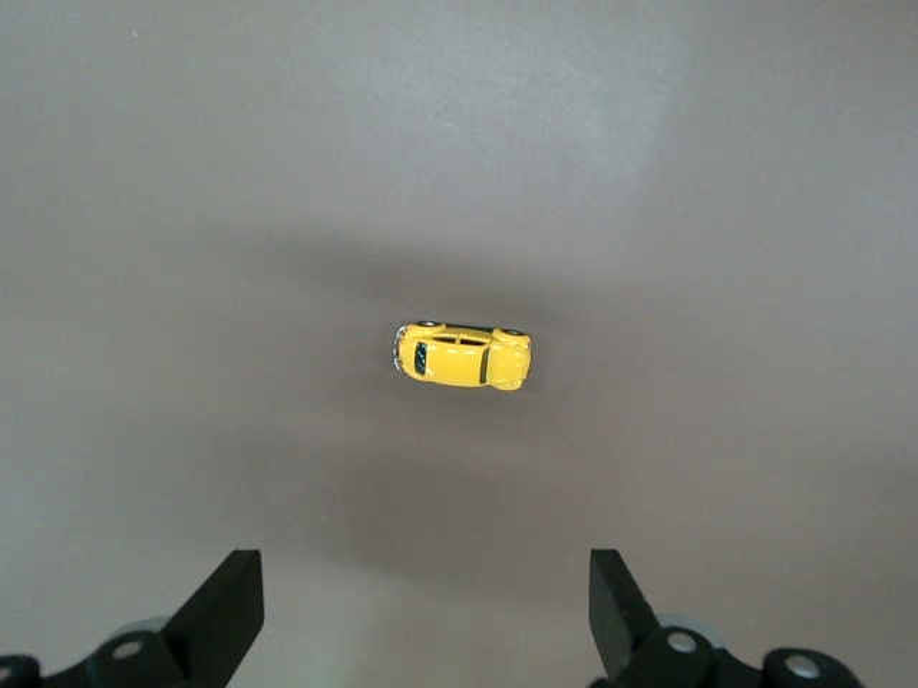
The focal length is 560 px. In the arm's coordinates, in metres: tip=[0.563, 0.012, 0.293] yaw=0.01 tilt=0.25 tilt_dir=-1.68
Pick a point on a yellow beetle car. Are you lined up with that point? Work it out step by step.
Yellow beetle car: at (435, 351)
Where the gripper would land: (461, 301)
Gap right in the image ≈ -0.019 m
Gap up in the image ≈ -0.029 m
Image right, in the arm's axes = (cos(yaw), sin(yaw)) = (cos(0.01), sin(0.01)) = (1.000, 0.010)
Image up, in the arm's axes = (-sin(yaw), cos(yaw)) = (-0.010, 1.000)
Move = gap right × image right + gap up × image up = -0.019 × (1.000, 0.010) + (-0.029) × (-0.010, 1.000) = (-0.019, -0.029) m
Goal = tip + move = (0.563, 0.012) + (-0.019, -0.029) = (0.544, -0.017) m
Distance to move = √((-0.019)² + (-0.029)²) = 0.035 m
Lined up (within 0.02 m)? 0.035 ≥ 0.02, so no
